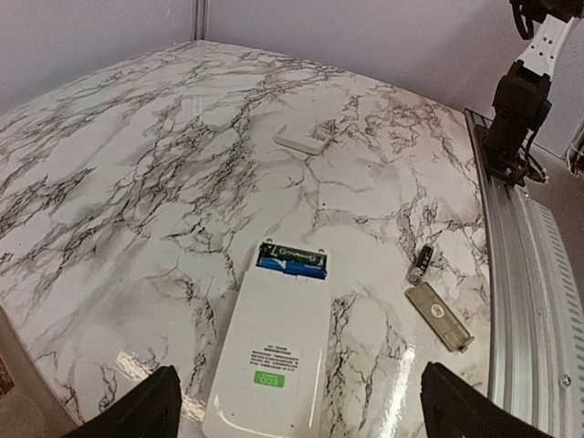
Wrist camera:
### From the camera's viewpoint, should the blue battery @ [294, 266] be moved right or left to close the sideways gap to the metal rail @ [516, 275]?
right

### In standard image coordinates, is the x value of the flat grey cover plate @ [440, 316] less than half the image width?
no

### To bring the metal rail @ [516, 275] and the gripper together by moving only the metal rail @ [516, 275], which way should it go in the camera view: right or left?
left

